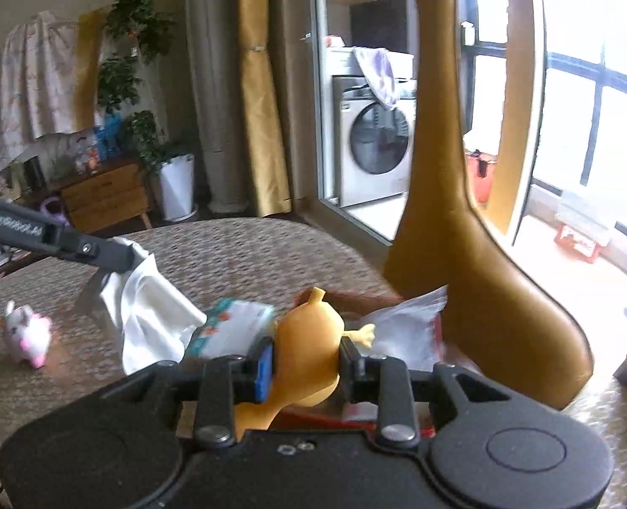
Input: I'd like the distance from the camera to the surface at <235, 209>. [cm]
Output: 189.9 cm.
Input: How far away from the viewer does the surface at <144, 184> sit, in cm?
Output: 166.0 cm.
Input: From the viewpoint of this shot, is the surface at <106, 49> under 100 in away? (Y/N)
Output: Y.
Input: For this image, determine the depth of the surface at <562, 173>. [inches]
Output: 65.9 in.
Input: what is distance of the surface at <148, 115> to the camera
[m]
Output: 1.554 m.
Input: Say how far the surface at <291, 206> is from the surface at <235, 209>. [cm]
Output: 36.0 cm.
